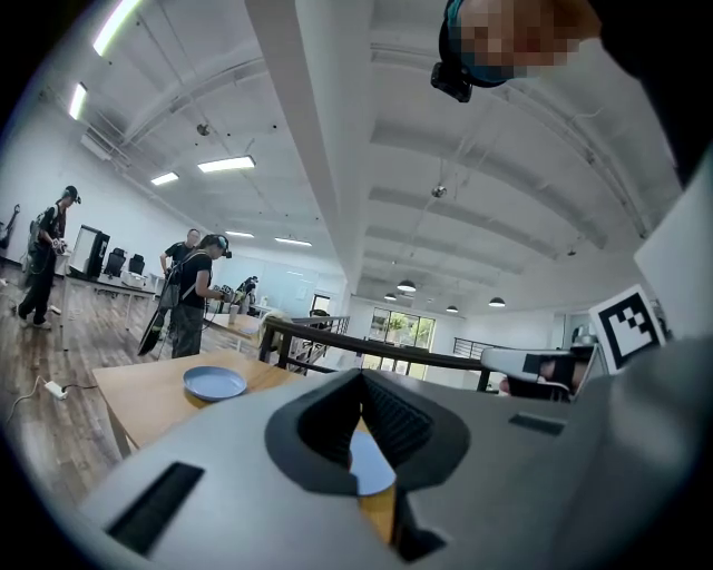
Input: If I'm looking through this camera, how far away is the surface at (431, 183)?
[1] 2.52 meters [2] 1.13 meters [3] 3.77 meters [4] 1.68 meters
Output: 1
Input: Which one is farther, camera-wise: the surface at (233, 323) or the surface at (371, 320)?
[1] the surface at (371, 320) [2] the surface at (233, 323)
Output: 1
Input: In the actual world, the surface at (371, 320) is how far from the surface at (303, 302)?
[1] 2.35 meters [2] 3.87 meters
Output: 1
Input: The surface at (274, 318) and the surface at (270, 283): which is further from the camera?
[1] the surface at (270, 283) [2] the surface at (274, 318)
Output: 1
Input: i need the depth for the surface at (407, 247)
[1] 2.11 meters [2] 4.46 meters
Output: 2
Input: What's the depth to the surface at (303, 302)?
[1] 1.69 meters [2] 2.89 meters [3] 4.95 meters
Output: 3
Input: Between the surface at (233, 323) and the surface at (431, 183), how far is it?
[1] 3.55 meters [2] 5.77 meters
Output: 1
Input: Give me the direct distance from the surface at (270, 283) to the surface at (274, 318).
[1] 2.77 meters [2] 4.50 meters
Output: 2
